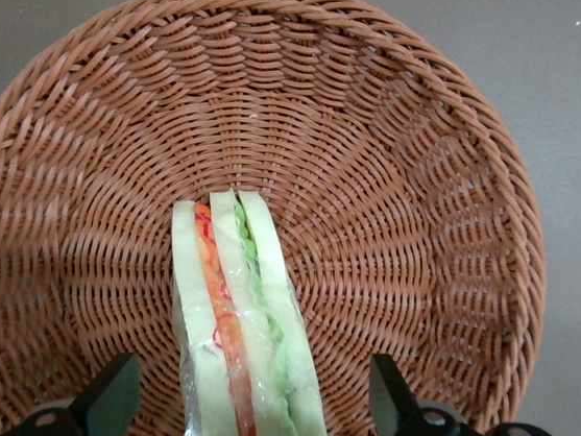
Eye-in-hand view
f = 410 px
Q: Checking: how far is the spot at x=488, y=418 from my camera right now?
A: The depth of the spot at x=488, y=418 is 0.197 m.
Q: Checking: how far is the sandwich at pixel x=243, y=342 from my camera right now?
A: The depth of the sandwich at pixel x=243, y=342 is 0.158 m.
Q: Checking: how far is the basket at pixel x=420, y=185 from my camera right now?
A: The depth of the basket at pixel x=420, y=185 is 0.232 m.
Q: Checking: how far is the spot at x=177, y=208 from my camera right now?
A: The depth of the spot at x=177, y=208 is 0.201 m.
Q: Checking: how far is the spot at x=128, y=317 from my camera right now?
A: The depth of the spot at x=128, y=317 is 0.231 m.
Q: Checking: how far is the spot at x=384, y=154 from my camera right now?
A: The depth of the spot at x=384, y=154 is 0.236 m.
